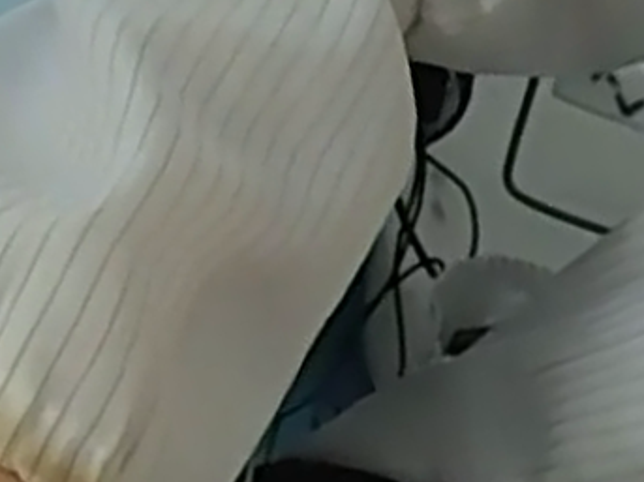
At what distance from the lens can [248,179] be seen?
25.2 cm

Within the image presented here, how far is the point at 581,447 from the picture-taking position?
346 millimetres

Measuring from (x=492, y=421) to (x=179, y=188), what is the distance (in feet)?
0.632

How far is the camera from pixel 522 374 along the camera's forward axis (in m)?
0.396

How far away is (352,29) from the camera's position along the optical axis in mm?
280

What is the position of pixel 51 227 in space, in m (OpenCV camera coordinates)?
(-0.045, -0.002, 0.221)

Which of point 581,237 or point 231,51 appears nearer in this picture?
point 231,51

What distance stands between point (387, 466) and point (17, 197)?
0.787 ft

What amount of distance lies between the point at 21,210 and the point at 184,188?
30mm

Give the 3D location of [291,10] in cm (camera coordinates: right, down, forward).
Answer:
(-0.6, -4.8, 27.9)

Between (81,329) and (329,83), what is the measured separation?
0.085 metres

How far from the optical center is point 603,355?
34.5 centimetres

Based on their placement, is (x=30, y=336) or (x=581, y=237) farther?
(x=581, y=237)

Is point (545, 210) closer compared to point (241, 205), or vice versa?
point (241, 205)

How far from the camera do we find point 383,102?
285mm

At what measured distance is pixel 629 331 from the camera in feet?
1.101

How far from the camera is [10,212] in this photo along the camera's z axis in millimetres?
224

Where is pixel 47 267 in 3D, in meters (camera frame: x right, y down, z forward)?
(-0.045, 0.004, 0.217)

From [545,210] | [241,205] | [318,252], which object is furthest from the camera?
[545,210]

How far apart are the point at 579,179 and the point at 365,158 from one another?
66.7cm

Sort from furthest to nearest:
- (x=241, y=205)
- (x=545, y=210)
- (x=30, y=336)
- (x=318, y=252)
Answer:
(x=545, y=210), (x=318, y=252), (x=241, y=205), (x=30, y=336)

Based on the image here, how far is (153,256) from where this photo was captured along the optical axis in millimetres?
228

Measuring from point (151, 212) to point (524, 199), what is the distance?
71.6 centimetres
